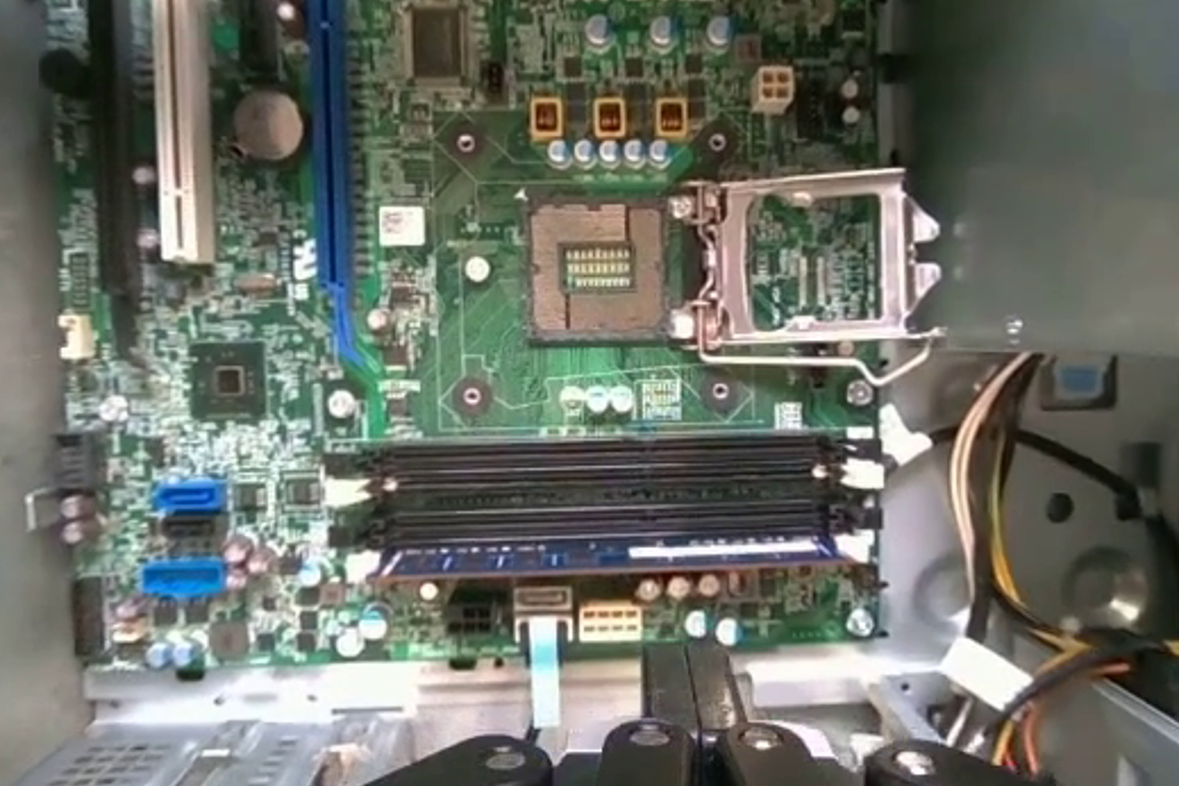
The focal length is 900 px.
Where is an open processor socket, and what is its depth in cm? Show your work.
Position in the image: (587, 266)
Opposite edges: (597, 203), (597, 339)
Apparent size = 339 - 203 = 136 px
Physical size ≈ 4.1 cm
Depth = focal length · physical size / apparent size = 900 · 4.1 / 136 = 27.1 cm
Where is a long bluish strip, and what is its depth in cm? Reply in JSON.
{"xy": [609, 557], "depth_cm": 25.2}
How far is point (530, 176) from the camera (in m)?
0.266
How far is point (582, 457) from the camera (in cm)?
26.7
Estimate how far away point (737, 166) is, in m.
0.269
